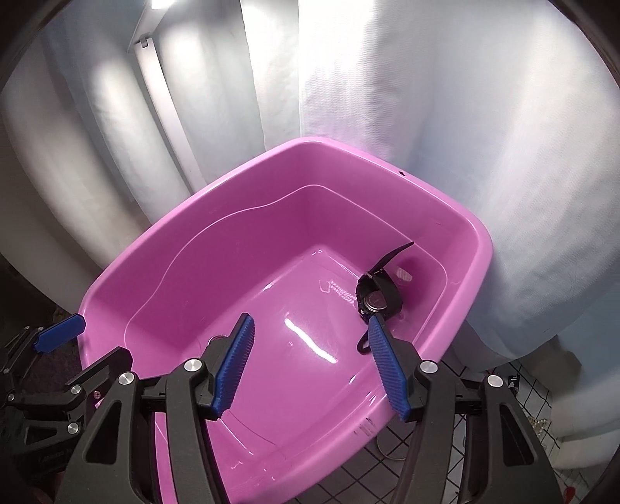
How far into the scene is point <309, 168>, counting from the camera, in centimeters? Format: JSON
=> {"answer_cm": 28.9}
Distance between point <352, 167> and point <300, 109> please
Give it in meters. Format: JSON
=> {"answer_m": 0.103}
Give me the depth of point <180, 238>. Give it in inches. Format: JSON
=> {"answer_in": 9.1}
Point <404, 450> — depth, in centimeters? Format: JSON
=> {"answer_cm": 21.8}
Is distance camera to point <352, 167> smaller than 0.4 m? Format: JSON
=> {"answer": true}
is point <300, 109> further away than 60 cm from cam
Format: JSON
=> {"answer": false}
